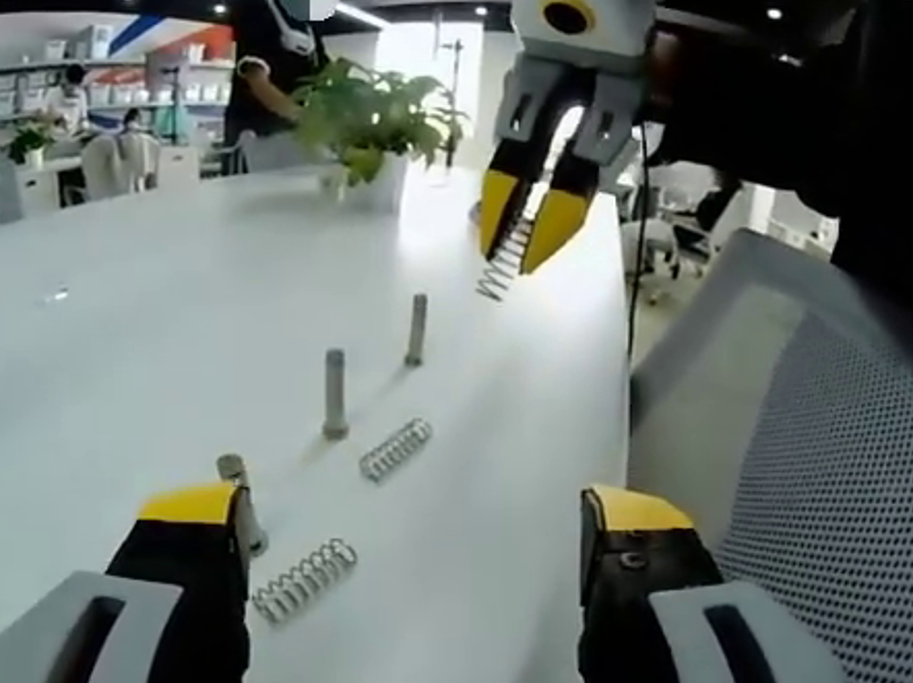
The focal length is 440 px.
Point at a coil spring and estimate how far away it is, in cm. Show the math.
Position in the image: (505, 256)
Opposite edges: (486, 295), (532, 219)
Size in the image = sqrt((532 - 486)**2 + (295 - 219)**2) = 89 px
Actual size ~ 4.9 cm
Depth = focal length * actual size / size in the image = 440 * 4.9 / 89 = 24.2 cm
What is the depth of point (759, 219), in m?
3.15
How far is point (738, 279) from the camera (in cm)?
28.4
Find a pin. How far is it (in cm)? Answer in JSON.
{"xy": [335, 364], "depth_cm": 24.0}
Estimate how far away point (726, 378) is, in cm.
24.9
